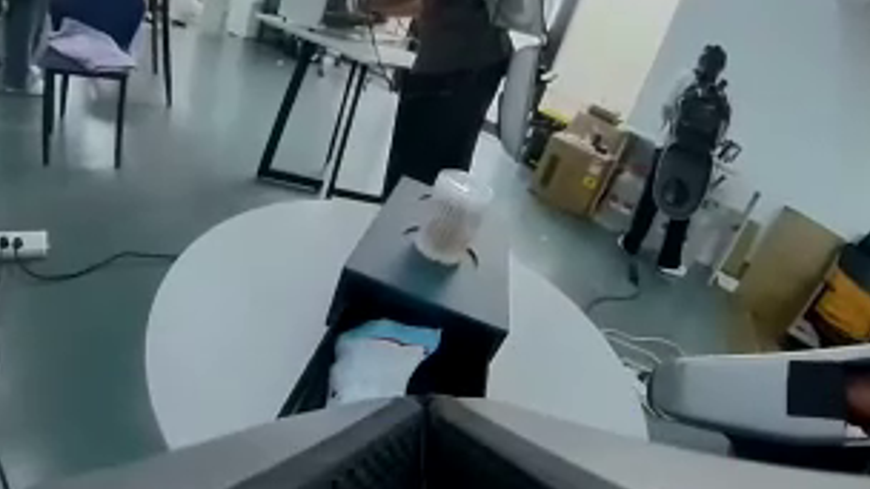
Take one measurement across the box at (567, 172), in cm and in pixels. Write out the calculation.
Actual size ≈ 50.8 cm
Endpoints: (541, 159), (603, 190)
Apparent size = √((603 - 541)² + (190 - 159)²) = 69 px
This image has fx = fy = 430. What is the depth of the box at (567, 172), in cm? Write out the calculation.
Distance from the camera = focal length · actual size / apparent size = 430 · 50.8 / 69 = 316.6 cm
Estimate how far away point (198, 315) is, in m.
0.354
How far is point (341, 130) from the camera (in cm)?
194.9
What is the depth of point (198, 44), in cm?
428.8
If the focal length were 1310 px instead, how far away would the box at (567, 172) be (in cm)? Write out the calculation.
Distance from the camera = focal length · actual size / apparent size = 1310 · 50.8 / 69 = 964.5 cm
